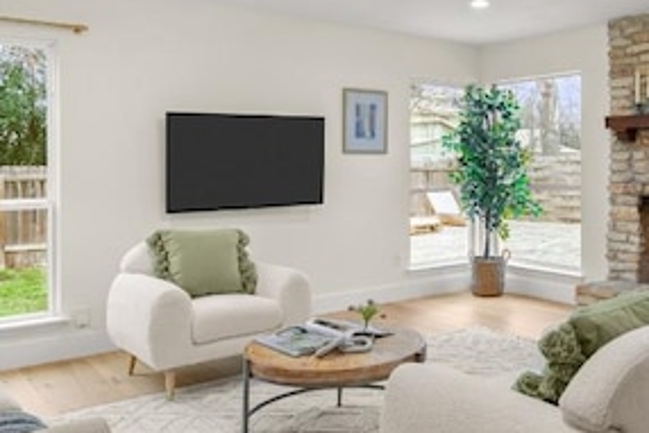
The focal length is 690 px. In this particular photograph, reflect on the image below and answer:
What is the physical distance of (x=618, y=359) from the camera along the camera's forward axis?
1.64m

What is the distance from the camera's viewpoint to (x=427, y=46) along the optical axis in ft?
20.4

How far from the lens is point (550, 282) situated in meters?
6.11

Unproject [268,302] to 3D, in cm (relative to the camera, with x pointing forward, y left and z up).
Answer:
(414, 29, -49)

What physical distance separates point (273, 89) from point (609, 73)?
274 centimetres

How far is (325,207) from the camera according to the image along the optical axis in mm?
5801

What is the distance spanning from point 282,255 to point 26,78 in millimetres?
2169

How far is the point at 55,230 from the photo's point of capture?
15.6ft

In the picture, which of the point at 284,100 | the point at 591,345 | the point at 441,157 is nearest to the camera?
the point at 591,345

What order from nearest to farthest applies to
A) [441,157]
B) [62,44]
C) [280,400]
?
1. [280,400]
2. [62,44]
3. [441,157]

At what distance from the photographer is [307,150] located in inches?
220

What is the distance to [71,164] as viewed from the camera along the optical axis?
4.73m

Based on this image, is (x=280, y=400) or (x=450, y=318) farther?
(x=450, y=318)

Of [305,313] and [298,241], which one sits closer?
[305,313]

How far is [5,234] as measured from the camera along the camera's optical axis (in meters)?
4.71

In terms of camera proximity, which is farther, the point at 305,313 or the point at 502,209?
the point at 502,209

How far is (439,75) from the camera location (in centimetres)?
632

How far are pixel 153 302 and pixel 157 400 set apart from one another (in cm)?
54

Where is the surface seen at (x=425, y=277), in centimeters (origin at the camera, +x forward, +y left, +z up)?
(642, -97, -57)

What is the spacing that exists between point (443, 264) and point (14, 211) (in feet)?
12.0

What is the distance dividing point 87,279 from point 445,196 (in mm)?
3324

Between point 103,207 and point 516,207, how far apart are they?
343 centimetres

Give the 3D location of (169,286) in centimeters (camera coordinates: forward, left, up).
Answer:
(388, 79, -36)
